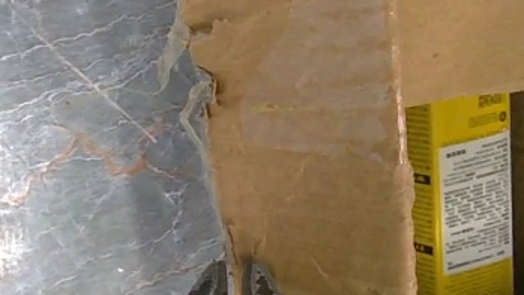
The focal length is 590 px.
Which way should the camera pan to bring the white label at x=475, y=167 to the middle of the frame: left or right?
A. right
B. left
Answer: A
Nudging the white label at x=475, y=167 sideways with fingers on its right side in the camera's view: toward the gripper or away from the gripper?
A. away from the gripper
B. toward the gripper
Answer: B
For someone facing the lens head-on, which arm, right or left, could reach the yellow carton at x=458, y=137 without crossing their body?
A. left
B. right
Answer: A
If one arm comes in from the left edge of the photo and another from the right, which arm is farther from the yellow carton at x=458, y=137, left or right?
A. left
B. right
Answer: A
